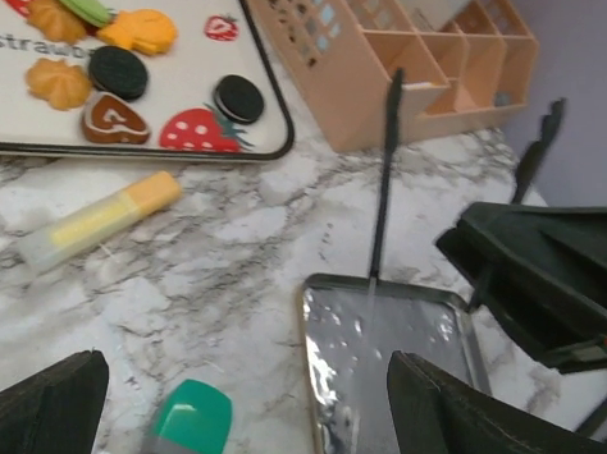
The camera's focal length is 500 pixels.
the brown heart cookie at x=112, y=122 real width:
4.3 cm
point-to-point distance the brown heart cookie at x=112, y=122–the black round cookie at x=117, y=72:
5.0 cm
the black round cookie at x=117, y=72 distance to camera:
37.7 cm
